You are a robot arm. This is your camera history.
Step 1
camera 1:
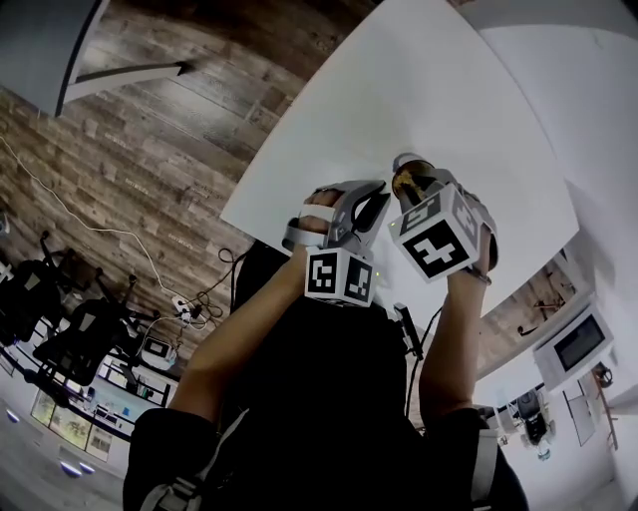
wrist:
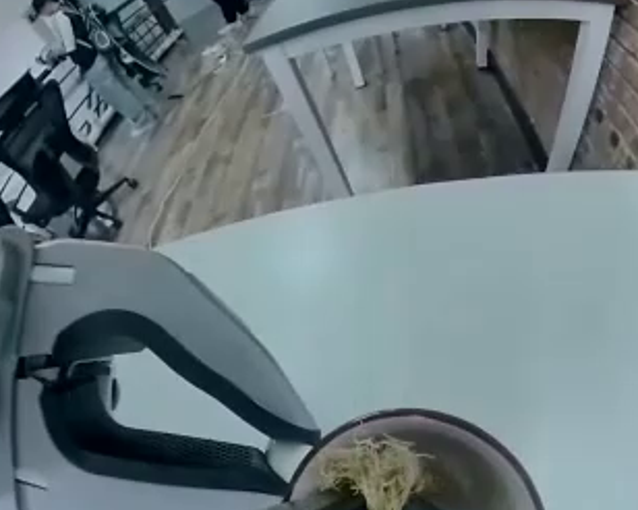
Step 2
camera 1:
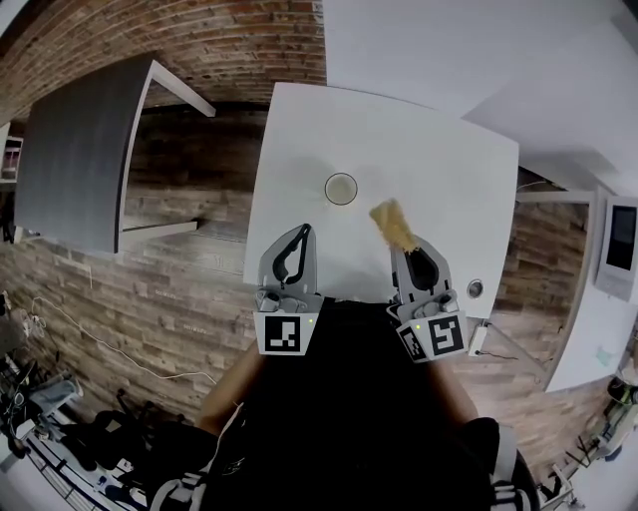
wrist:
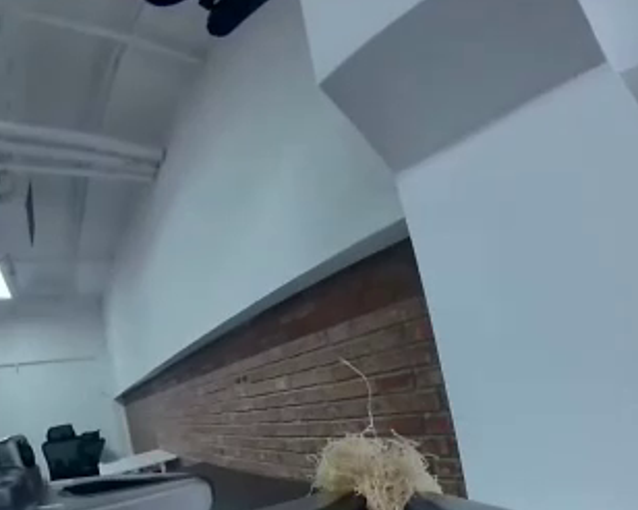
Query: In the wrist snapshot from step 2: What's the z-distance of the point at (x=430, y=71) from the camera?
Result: 17.6 in.
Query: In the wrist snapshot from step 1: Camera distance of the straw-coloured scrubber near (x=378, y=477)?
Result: 3.3 in.
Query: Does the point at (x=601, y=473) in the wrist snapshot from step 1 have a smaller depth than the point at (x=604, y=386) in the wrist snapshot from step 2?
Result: Yes.
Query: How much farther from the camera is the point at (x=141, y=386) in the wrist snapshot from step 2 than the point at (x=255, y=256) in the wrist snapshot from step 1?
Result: 97.6 in.
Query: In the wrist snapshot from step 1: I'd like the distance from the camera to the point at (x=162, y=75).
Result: 115.0 in.
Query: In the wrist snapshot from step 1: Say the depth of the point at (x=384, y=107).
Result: 58.3 in.
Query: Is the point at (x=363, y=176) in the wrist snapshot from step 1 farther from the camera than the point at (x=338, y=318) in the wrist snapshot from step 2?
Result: Yes.
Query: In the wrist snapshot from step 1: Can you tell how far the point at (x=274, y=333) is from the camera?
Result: 8.5 in.
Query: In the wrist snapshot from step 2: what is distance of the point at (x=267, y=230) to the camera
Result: 38.6 in.
